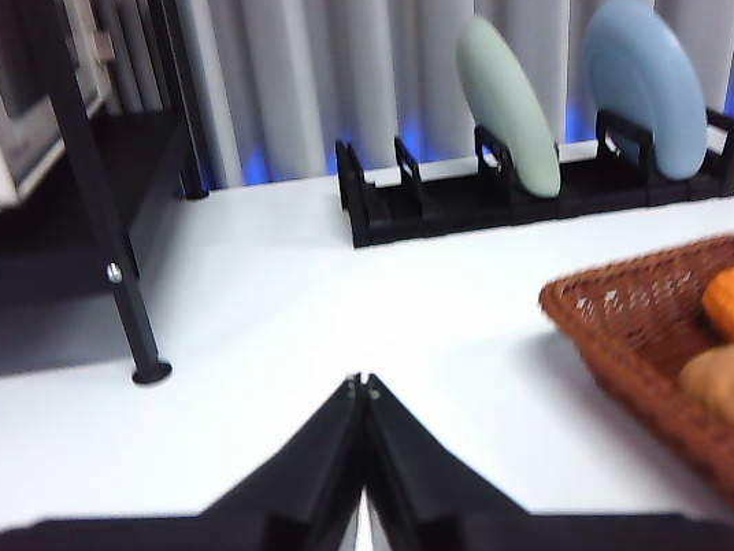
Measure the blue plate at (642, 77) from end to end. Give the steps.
True span ≈ 16.5 cm
Edges: (590, 23), (705, 141)
Apparent span = √((705 − 590)² + (141 − 23)²) = 165 px
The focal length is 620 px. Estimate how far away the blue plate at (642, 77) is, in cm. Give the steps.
Distance from the camera = focal length × true span / apparent span = 620 × 16.5 / 165 = 62.0 cm
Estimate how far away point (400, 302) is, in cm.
52.8
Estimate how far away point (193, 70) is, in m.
0.74
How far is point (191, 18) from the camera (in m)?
0.71
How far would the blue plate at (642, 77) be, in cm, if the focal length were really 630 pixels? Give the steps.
Distance from the camera = focal length × true span / apparent span = 630 × 16.5 / 165 = 63.0 cm
